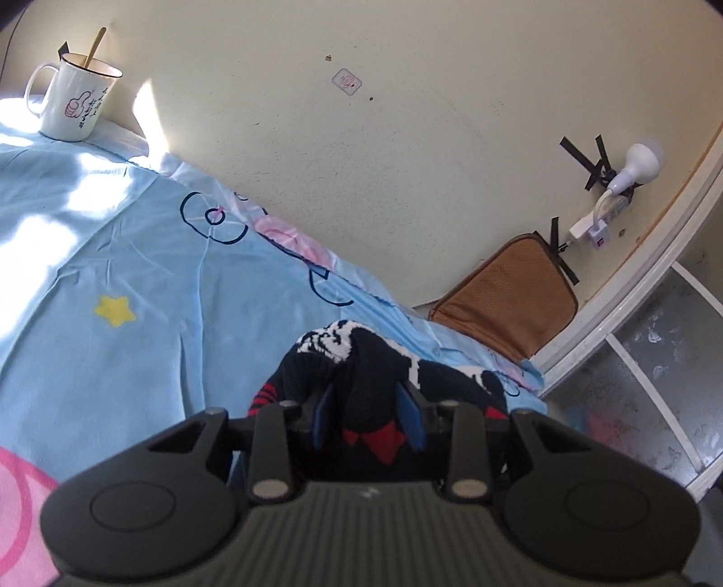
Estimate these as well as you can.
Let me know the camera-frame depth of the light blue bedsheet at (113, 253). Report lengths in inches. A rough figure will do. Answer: 7in
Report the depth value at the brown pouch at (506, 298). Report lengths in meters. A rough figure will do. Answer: 0.60m
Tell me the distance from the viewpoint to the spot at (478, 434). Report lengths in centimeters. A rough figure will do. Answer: 8cm
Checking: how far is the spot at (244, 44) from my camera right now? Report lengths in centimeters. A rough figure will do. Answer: 28cm
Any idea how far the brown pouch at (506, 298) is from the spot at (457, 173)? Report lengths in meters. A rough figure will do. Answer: 0.27m
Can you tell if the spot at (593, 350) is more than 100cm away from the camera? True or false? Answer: false
